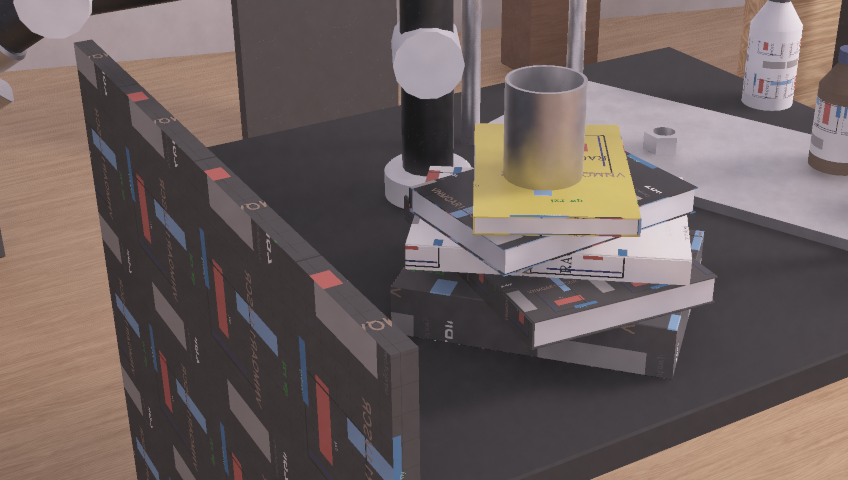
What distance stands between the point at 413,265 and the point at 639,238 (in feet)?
0.61

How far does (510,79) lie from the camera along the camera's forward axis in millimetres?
1011

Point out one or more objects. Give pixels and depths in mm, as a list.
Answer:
- book (560,209): 978 mm

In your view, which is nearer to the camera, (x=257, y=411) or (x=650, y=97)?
(x=257, y=411)

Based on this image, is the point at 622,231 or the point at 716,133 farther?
the point at 716,133

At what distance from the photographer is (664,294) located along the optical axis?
0.99 m

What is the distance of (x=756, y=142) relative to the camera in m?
1.40

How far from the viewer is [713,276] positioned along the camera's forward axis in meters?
1.01

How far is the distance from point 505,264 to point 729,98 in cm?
70.2

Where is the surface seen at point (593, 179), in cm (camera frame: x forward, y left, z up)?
(102.7, -14.0, 5.0)

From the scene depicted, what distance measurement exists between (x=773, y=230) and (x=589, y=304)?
349mm

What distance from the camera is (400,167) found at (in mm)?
1295

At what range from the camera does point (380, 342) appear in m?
0.79

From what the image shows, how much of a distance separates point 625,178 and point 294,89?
1815 millimetres

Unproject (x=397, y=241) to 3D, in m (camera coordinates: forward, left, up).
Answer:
(1.223, 0.026, -0.001)

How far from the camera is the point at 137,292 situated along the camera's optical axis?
133.8cm

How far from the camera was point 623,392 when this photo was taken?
990 mm

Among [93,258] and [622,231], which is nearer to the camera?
[622,231]
